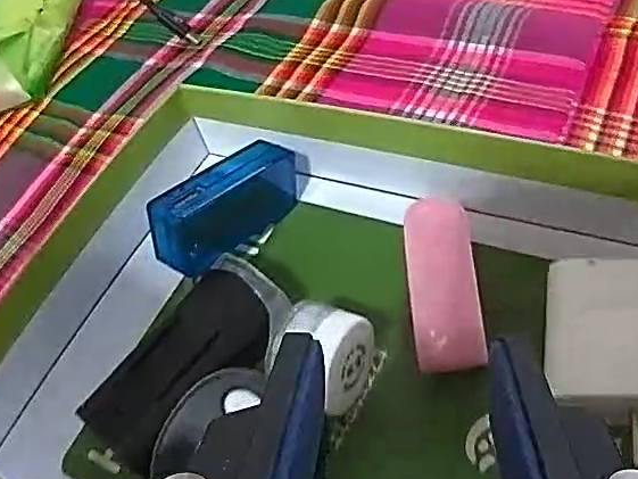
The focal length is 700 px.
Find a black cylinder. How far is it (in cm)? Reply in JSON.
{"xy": [177, 362], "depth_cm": 17.4}
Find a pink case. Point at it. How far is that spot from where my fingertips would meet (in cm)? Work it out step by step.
Where the fingertips would meet: at (405, 373), depth: about 12.9 cm
Pink case: at (441, 288), depth: about 17.7 cm
Forward = object depth - fingertip depth = 17.7 - 12.9 = 4.8 cm
Right of the fingertips: about 1.0 cm
Down from the fingertips: about -0.9 cm
Total distance = sqrt(forward^2 + right^2 + down^2) = sqrt(4.8^2 + 1.0^2 + (-0.9)^2) = 5.0 cm
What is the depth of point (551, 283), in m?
0.177
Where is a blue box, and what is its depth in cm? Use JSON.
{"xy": [223, 205], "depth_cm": 20.4}
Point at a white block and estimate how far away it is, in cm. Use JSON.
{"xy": [606, 339], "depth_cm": 16.1}
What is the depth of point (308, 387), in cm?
10.4
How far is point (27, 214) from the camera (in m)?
0.262
